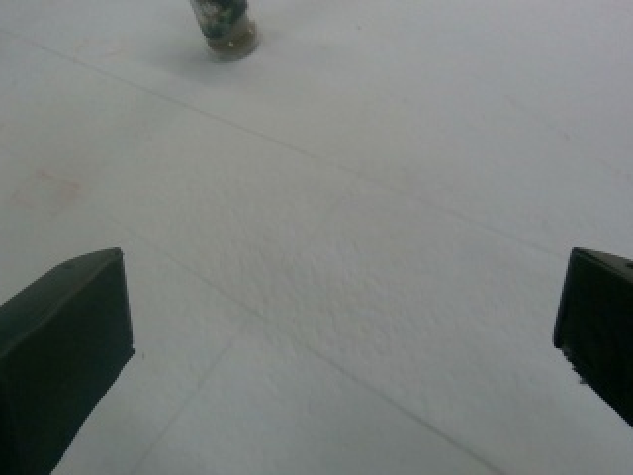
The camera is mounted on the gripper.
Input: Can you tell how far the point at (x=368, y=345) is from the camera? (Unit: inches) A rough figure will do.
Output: about 7 inches
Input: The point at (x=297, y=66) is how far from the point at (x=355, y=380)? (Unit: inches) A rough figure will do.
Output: about 8 inches
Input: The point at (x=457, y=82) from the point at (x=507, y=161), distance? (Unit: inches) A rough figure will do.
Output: about 3 inches
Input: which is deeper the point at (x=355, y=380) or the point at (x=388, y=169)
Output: the point at (x=388, y=169)
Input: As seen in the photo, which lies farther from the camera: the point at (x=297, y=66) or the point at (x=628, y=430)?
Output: the point at (x=297, y=66)
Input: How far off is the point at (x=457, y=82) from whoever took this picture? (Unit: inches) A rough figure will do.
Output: about 10 inches
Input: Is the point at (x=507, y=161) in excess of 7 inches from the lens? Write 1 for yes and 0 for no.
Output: 1
